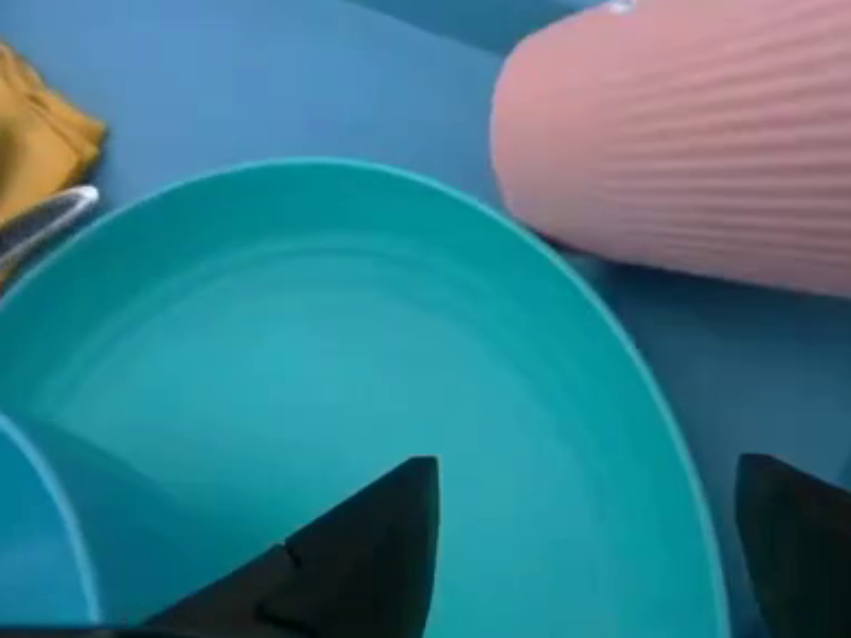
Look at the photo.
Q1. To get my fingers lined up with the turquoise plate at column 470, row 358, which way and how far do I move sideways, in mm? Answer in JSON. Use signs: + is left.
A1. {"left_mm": 24}

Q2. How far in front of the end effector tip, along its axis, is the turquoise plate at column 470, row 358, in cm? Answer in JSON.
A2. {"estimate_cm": 9.2}

